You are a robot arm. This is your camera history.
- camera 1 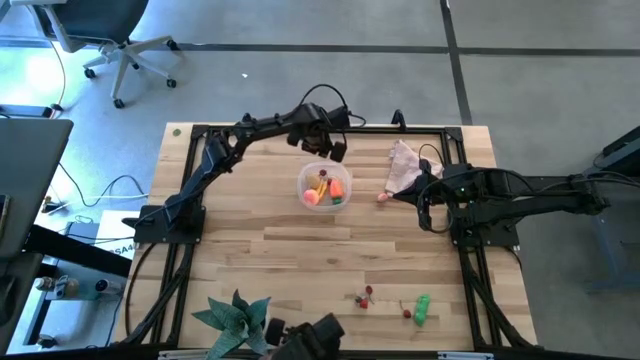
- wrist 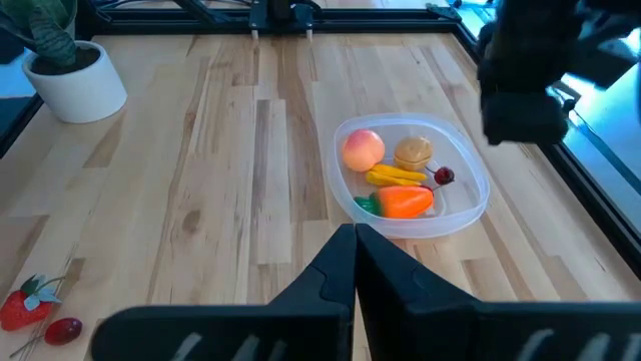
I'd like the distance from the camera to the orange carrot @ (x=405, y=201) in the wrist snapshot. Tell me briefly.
Looks like 14.3 inches.
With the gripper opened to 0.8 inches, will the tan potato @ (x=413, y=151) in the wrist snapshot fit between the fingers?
Nope
